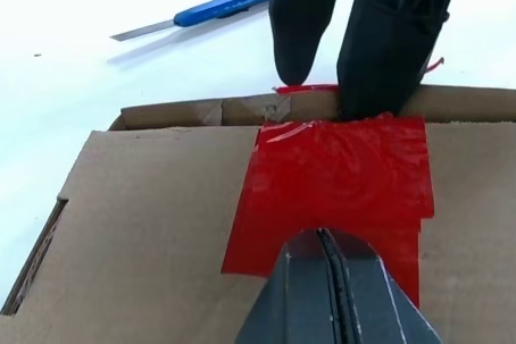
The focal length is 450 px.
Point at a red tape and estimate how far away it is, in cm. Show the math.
Position in the image: (334, 187)
Edge pixels: (243, 181), (433, 214)
Size in pixels = √((433 − 243)² + (214 − 181)²) = 193 px
Real size ≈ 5.0 cm
Distance = focal length × real size ÷ size in pixels = 450 × 5.0 ÷ 193 = 11.7 cm
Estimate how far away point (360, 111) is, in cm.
12.0
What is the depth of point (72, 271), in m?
0.11
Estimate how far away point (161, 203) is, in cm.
12.4
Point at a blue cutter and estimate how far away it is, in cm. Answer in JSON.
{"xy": [223, 8], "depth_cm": 26.5}
